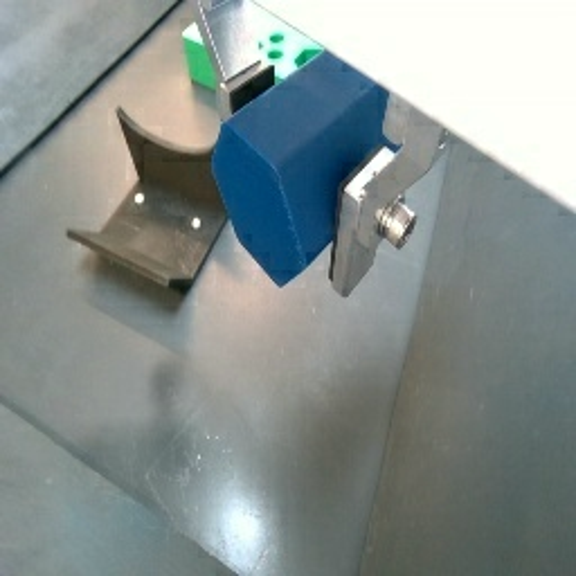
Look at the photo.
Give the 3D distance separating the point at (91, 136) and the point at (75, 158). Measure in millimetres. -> The Euclidean distance from the point at (91, 136) to the point at (75, 158) measures 36 mm.
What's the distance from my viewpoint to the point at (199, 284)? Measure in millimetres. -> The photo places the point at (199, 284) at a depth of 348 mm.
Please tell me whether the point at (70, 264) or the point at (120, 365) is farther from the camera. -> In terms of distance to the camera, between the point at (70, 264) and the point at (120, 365) the larger belongs to the point at (70, 264).
